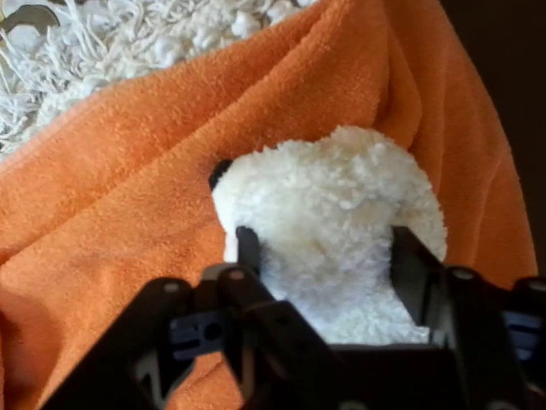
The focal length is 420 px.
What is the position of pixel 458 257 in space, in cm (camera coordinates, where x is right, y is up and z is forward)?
(11.5, -3.3, 26.9)

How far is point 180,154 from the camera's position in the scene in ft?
0.588

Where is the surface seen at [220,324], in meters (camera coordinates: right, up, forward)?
(-0.015, -0.034, 0.117)

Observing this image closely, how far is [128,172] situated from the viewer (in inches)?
7.58

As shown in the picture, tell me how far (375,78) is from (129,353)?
0.514 feet

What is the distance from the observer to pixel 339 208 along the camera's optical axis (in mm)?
158

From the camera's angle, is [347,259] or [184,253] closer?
[347,259]

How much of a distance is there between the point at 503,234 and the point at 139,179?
0.244m

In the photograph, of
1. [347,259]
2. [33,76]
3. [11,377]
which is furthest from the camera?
[11,377]

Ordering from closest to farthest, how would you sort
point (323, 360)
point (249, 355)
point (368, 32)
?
point (323, 360) < point (249, 355) < point (368, 32)

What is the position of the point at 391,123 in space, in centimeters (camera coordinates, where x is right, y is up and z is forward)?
(5.9, 4.1, 21.3)

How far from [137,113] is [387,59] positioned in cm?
13.2

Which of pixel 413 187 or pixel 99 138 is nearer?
pixel 413 187

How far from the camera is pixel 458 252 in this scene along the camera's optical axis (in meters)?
0.270

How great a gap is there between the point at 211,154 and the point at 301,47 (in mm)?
57

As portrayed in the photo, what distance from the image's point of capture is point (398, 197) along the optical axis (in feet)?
0.546

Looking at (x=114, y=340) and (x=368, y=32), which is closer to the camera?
(x=114, y=340)

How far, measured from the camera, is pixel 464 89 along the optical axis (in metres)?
0.271

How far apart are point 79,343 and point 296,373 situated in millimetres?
197

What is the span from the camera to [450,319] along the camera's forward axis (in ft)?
0.330

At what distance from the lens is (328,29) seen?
172 mm

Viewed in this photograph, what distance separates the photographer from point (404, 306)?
0.497 ft

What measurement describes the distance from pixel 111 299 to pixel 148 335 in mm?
138
